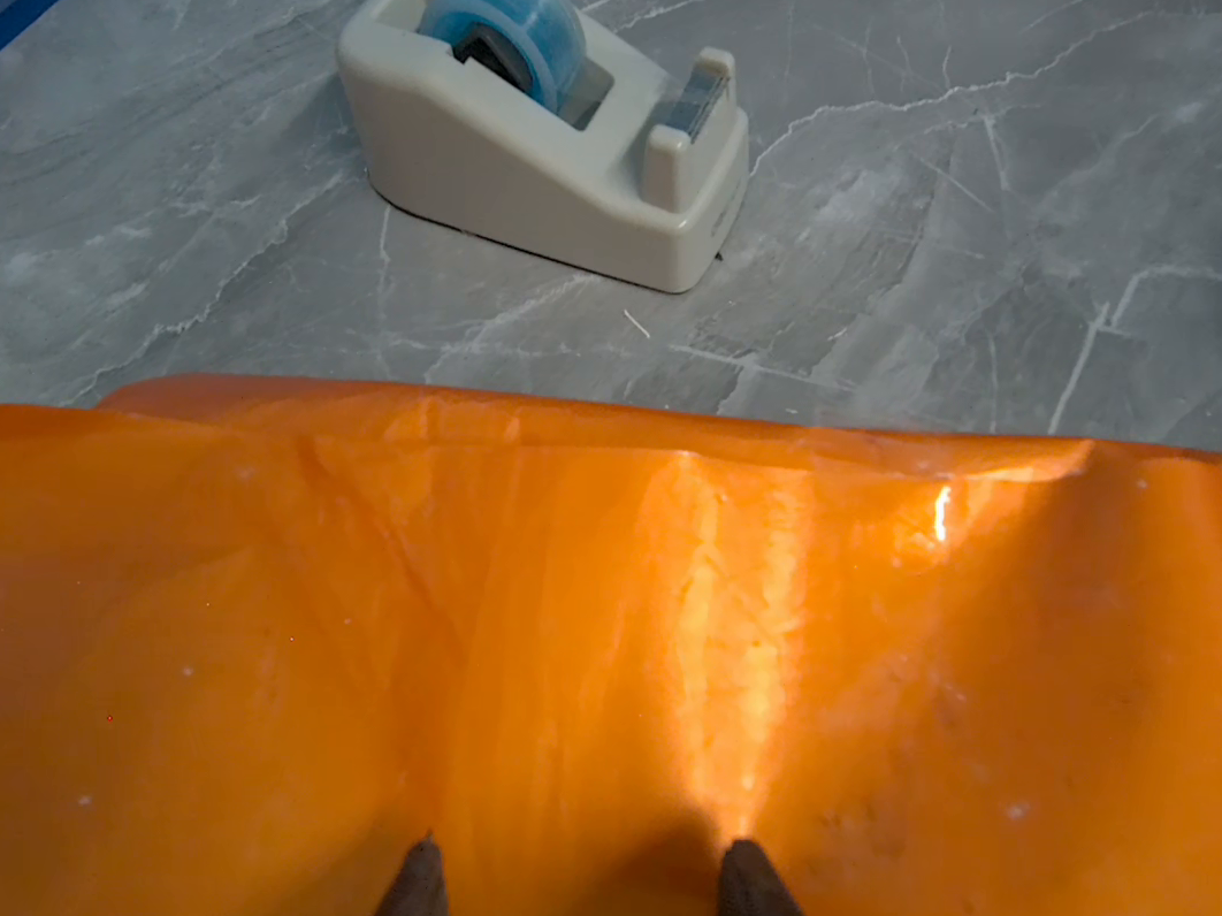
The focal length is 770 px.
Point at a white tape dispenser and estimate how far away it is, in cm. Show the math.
Position in the image: (532, 132)
Endpoints: (337, 43), (747, 174)
Span in the image = √((747 − 337)² + (174 − 43)²) = 430 px
True span ≈ 12.0 cm
Distance from the camera = focal length × true span ÷ span in the image = 770 × 12.0 ÷ 430 = 21.5 cm
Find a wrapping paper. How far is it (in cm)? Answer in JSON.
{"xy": [317, 621], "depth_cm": 11.4}
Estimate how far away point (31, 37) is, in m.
0.317
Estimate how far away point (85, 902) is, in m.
0.096
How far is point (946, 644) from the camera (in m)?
0.108
